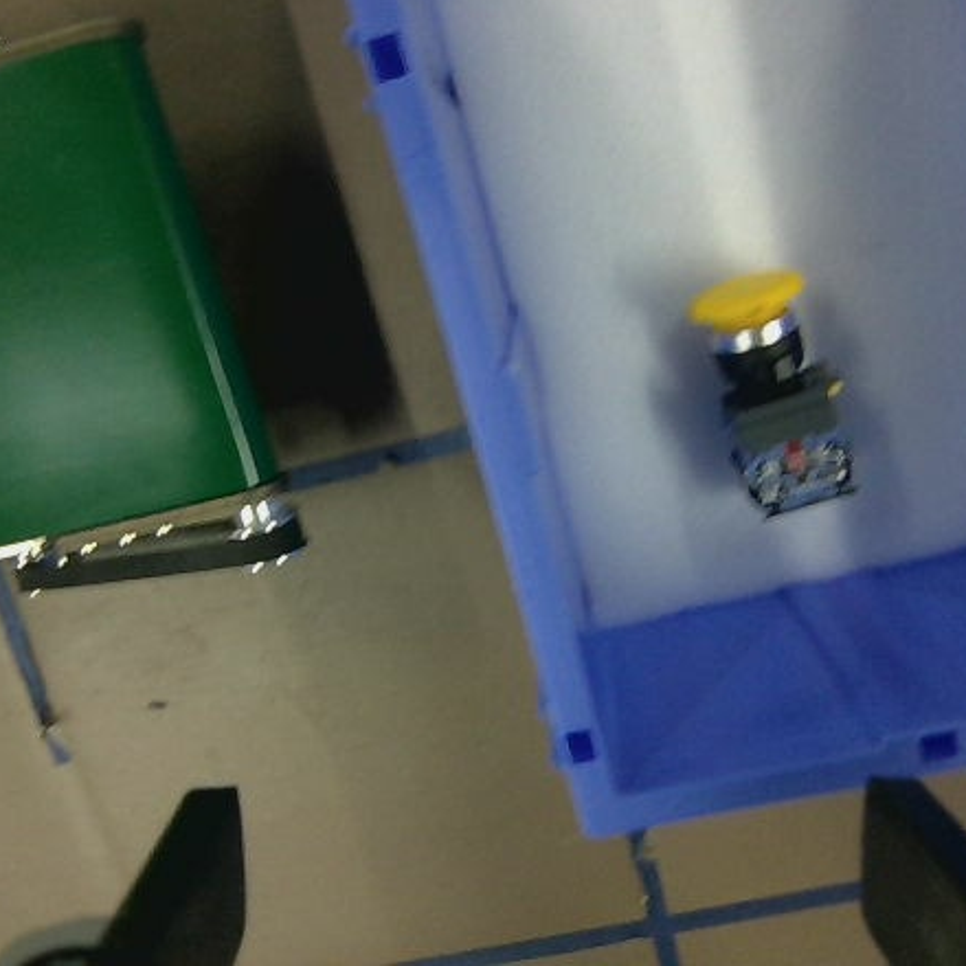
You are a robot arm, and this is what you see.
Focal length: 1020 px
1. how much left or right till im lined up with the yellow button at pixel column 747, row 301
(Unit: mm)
My estimate is 76 mm to the right.
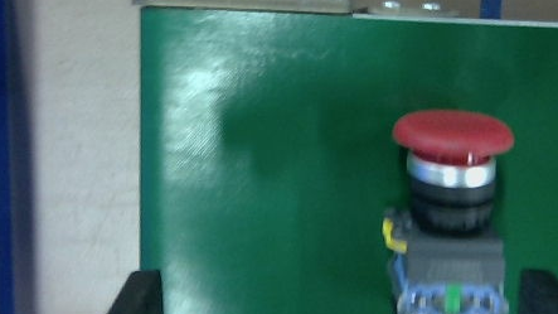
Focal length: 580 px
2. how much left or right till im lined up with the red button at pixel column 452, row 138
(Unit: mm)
My estimate is 40 mm to the right.
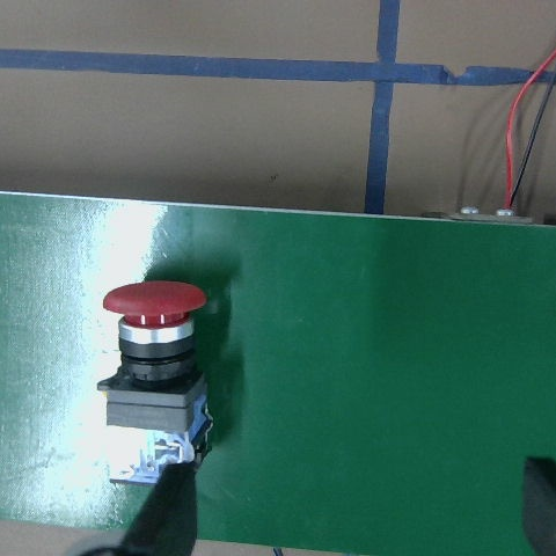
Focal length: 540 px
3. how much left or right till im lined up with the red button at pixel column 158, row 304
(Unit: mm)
My estimate is 71 mm to the left.
